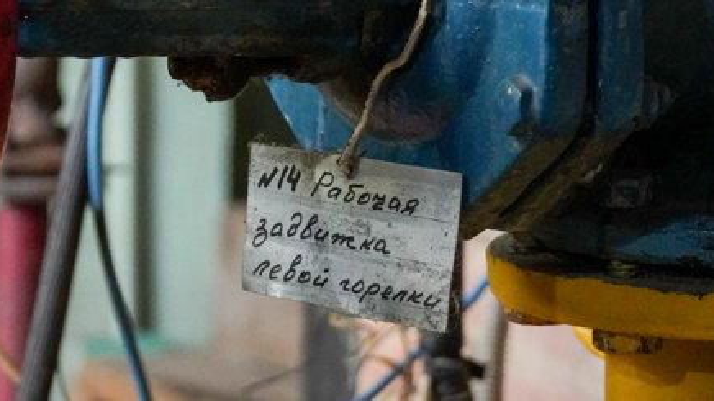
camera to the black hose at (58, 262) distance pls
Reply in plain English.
Looking through the camera, the black hose at (58, 262) is about 2.37 metres away.
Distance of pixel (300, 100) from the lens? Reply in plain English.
The distance from the camera to pixel (300, 100) is 1.85 metres.
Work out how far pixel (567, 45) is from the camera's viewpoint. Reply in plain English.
The camera sees pixel (567, 45) at a depth of 1.67 metres.
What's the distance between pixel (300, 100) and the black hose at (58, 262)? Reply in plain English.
Between pixel (300, 100) and the black hose at (58, 262), the distance is 0.57 metres.
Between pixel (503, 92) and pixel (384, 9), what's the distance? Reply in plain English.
A straight line from pixel (503, 92) to pixel (384, 9) would be 0.09 metres long.
